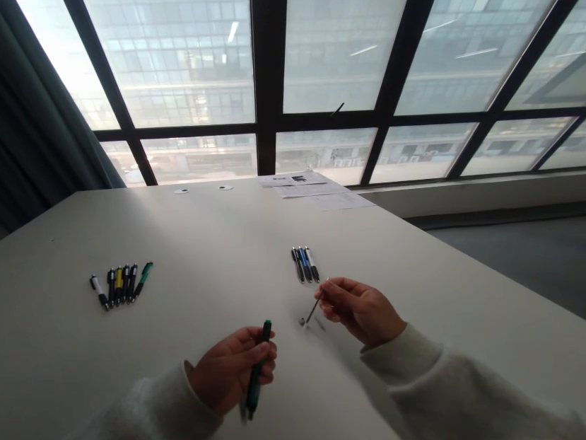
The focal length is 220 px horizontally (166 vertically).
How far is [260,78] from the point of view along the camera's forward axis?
4.030 feet

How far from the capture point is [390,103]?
63.40 inches

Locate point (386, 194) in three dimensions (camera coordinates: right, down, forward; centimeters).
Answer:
(72.6, -26.6, 197.8)

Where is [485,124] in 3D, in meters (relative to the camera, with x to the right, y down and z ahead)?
(1.408, -0.936, 2.017)

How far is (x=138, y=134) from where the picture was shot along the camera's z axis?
120.5cm

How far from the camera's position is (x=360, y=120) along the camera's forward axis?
5.386 ft

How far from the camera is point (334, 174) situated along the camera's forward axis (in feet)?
6.29

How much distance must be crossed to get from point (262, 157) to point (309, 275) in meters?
1.28

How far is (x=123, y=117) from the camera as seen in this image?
1.12 m

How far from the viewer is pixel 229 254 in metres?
0.53

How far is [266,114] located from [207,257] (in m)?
1.24

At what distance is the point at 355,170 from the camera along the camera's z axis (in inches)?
74.85

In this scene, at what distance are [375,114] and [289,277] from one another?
1650 millimetres

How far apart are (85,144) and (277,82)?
1.11m

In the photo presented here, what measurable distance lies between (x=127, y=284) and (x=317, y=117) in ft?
5.17

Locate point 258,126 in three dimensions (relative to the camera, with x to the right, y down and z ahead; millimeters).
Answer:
(-225, -753, 1388)

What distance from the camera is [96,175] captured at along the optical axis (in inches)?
42.25
